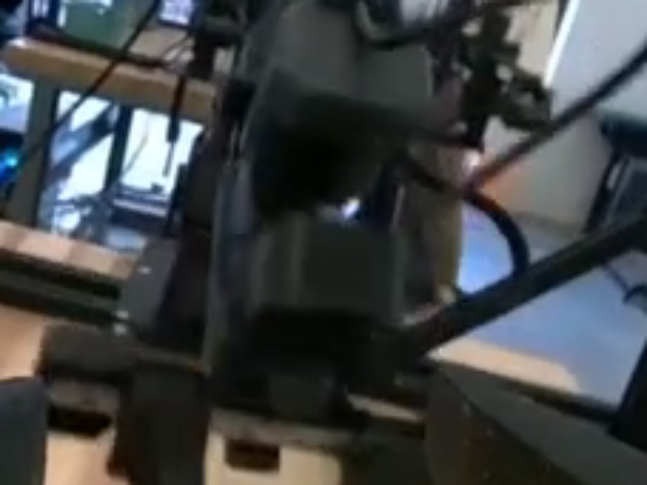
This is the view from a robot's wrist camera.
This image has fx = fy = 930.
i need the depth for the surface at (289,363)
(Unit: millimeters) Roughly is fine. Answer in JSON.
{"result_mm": 342}
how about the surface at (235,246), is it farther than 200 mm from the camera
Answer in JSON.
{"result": true}
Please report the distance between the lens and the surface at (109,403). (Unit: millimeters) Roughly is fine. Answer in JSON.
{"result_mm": 321}
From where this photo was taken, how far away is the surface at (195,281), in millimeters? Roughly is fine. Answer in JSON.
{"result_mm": 728}
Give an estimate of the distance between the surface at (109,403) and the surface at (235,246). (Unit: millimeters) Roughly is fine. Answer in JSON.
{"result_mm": 75}
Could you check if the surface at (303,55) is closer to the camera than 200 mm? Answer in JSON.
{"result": false}
